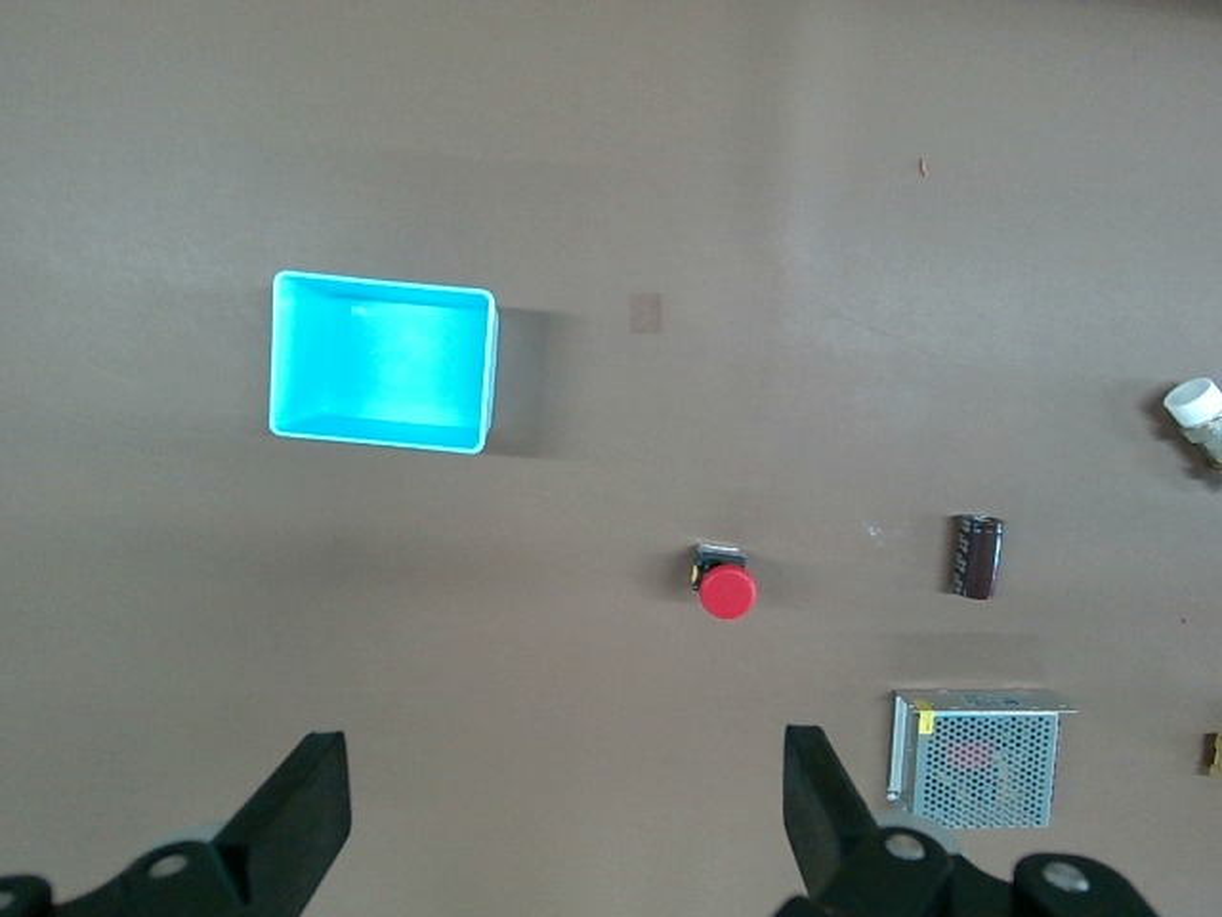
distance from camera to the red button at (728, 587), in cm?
50.9

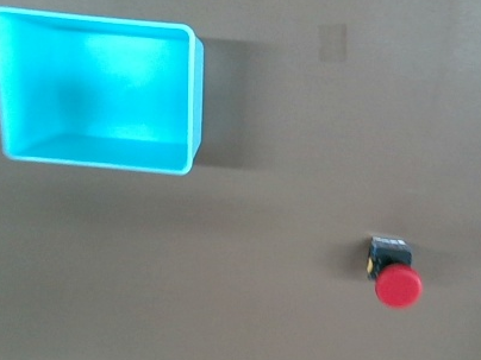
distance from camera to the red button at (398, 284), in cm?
37.9

